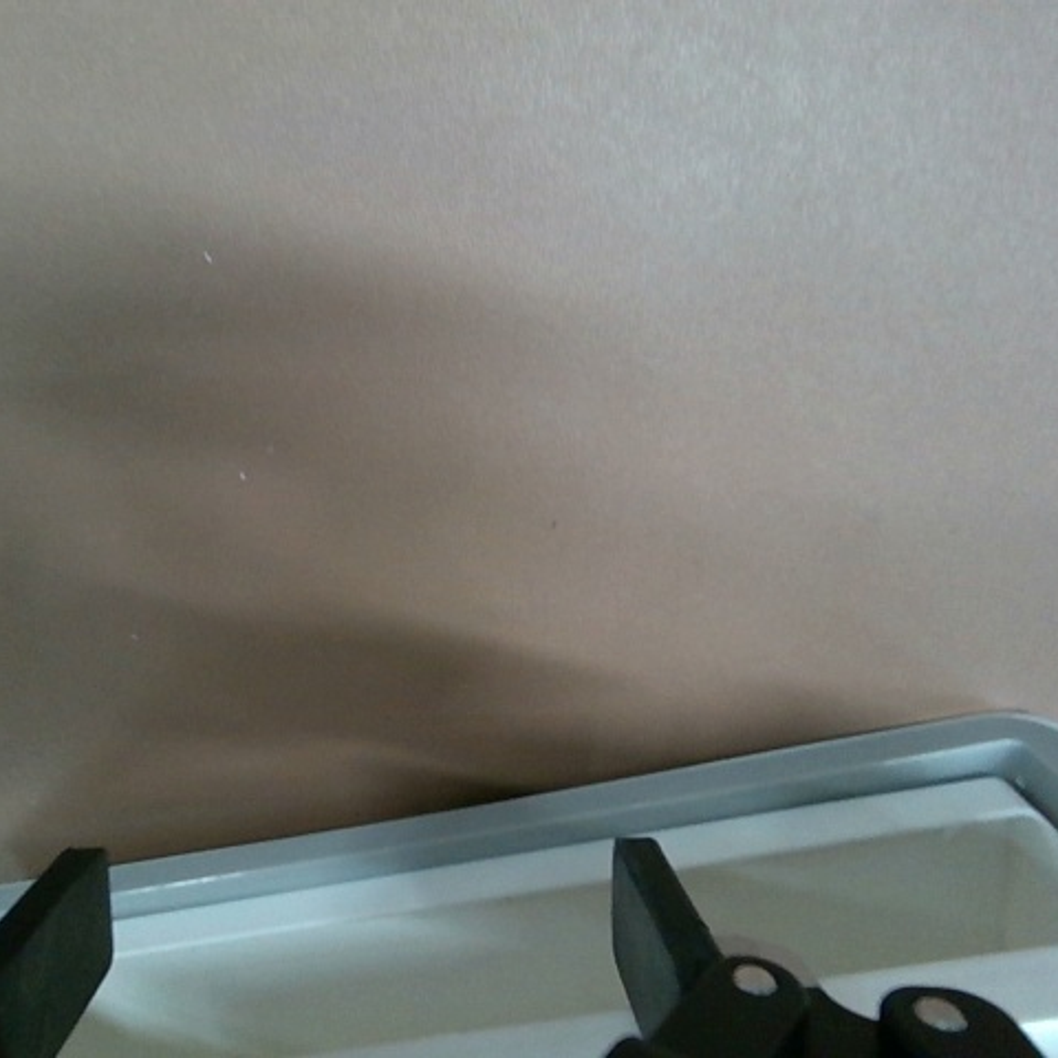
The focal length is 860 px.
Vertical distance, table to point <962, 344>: 0 in.
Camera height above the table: 7 in.
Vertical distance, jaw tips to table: 2 in.
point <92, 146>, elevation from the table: 0 in.
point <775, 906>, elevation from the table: 1 in.
